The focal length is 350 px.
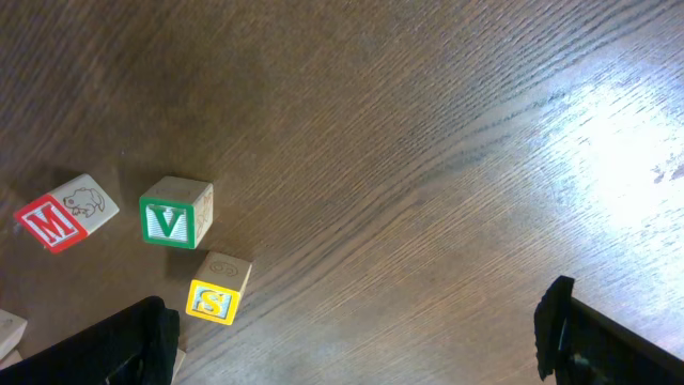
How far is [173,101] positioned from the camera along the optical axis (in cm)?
19.3

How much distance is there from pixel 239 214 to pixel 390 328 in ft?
0.47

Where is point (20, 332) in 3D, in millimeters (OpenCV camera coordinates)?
(-248, 109, 269)

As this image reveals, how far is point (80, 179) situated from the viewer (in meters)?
0.21

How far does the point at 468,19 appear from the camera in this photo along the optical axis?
0.17m

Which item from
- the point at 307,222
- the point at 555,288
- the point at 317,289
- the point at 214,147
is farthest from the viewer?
the point at 317,289

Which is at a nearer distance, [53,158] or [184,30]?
[184,30]

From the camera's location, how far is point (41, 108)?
0.20 metres

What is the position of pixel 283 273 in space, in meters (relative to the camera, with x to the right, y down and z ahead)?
(-0.039, 0.057, 0.243)

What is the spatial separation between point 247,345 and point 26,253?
0.559 feet

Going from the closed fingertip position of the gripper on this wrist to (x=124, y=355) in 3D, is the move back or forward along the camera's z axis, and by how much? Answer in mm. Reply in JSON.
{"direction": "back", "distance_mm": 23}

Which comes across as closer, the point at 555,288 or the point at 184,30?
the point at 555,288

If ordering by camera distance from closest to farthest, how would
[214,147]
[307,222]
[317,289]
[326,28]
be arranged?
[326,28], [214,147], [307,222], [317,289]

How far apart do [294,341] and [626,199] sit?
25.0cm

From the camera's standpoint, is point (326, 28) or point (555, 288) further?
point (326, 28)

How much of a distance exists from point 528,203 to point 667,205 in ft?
0.28

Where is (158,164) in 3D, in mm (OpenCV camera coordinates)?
(-109, -17, 210)

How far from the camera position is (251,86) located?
0.19m

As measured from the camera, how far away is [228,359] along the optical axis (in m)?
0.28

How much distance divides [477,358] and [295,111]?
9.45 inches

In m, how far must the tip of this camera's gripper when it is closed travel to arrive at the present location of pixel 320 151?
0.12

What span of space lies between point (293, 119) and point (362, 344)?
0.18m

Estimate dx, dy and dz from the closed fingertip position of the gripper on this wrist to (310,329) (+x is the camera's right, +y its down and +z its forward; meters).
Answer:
(-0.022, 0.071, 0.172)

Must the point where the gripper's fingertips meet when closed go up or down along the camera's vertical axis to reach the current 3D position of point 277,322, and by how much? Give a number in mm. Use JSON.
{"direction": "down", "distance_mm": 65}

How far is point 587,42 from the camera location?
17.5 cm

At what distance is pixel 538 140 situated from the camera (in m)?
0.20

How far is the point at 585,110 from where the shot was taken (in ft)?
0.62
